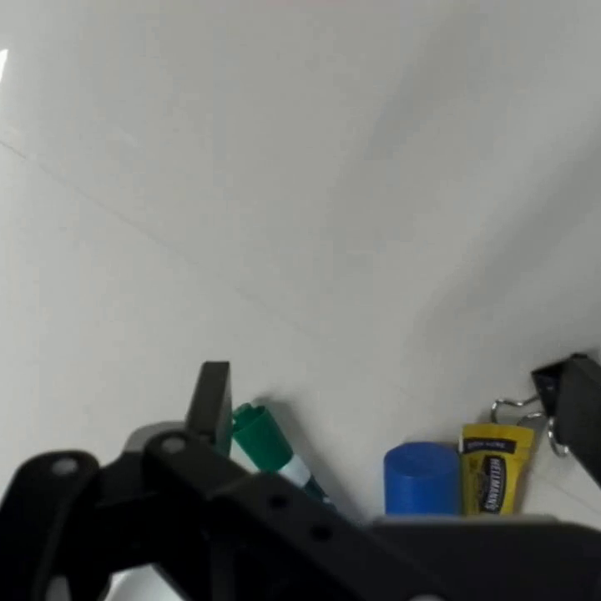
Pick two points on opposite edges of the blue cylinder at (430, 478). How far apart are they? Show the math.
Real size ~ 2.8 cm
Endpoints: (384, 479), (459, 478)
Size in pixels = sqrt((459 - 384)**2 + (479 - 478)**2) = 75 px
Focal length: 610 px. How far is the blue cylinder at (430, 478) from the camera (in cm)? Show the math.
Distance = focal length * real size / size in pixels = 610 * 2.8 / 75 = 22.8 cm
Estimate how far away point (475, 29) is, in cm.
20.9
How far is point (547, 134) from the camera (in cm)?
21.5
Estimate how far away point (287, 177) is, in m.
0.228
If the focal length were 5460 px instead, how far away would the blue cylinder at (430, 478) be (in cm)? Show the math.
Distance = focal length * real size / size in pixels = 5460 * 2.8 / 75 = 203.8 cm
